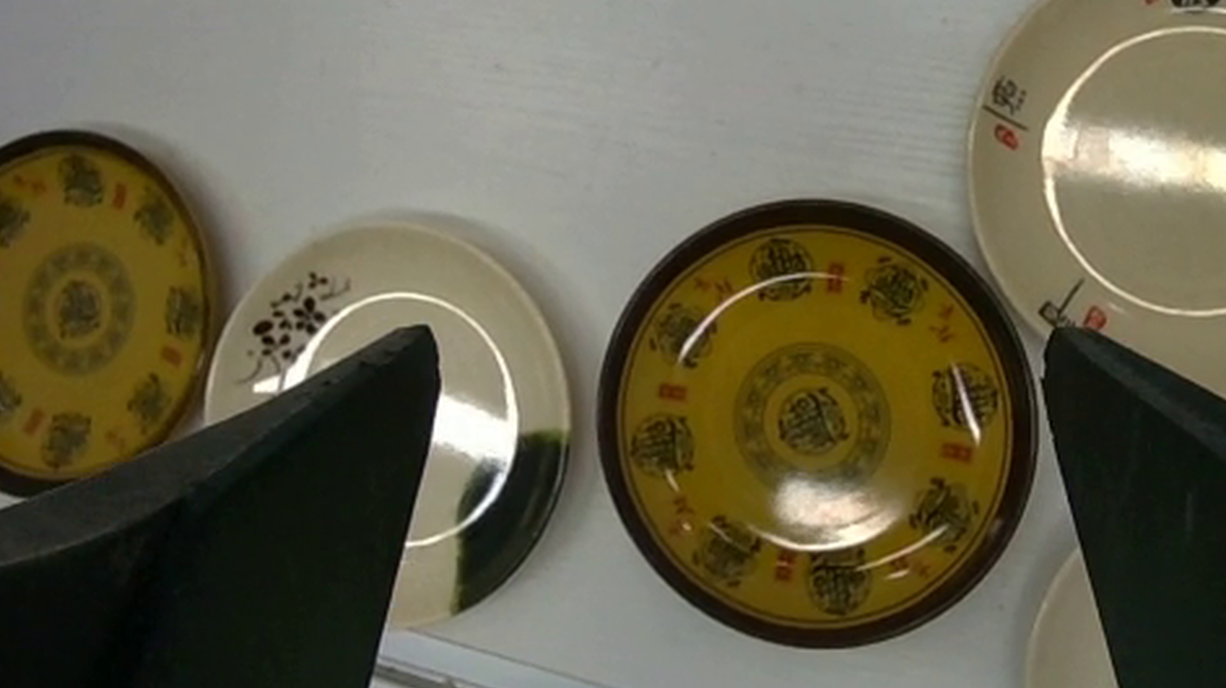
i need the depth for the yellow-brown patterned plate at (819, 414)
I need it in cm. Tell me briefly.

Roughly 35.8cm from the viewpoint.

Can you estimate how wide the yellow-brown patterned plate at (819, 414) actually is, in cm? Tell me briefly.

About 14.8cm across.

At what distance from the camera does the marked cream plate at (1216, 159) appear, in cm? Tell me briefly.

About 34.0cm.

